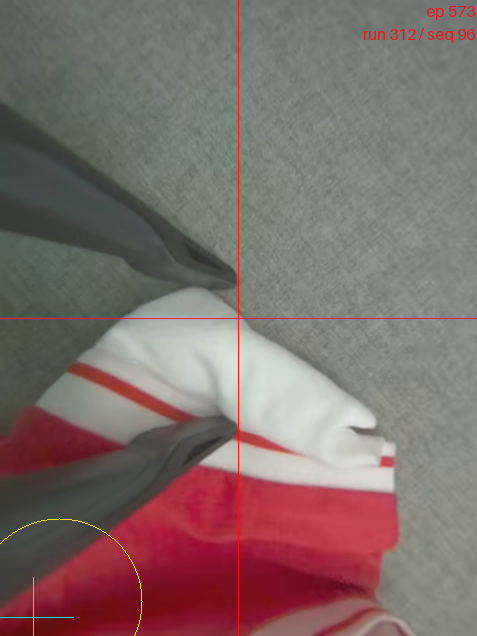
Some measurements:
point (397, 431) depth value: 107 millimetres.
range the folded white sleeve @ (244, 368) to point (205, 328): 15 millimetres.
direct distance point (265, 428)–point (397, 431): 50 millimetres.
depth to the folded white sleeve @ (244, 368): 90 millimetres.
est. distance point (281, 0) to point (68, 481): 139 millimetres.
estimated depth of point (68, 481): 60 millimetres.
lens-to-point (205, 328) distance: 90 millimetres.
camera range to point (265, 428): 93 millimetres.
